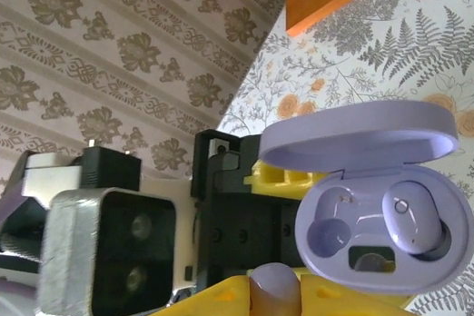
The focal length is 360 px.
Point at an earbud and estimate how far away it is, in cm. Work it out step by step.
Pixel: (409, 212)
Opposite edges: (399, 182), (424, 252)
Apparent size = sqrt((424 - 399)^2 + (252 - 182)^2) = 74 px
Real size: about 2.2 cm
Distance = focal length * real size / apparent size = 360 * 2.2 / 74 = 10.7 cm
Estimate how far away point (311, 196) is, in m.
0.130
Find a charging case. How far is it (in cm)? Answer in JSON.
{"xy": [371, 145], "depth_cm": 10.7}
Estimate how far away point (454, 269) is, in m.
0.099
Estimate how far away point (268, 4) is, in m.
0.694
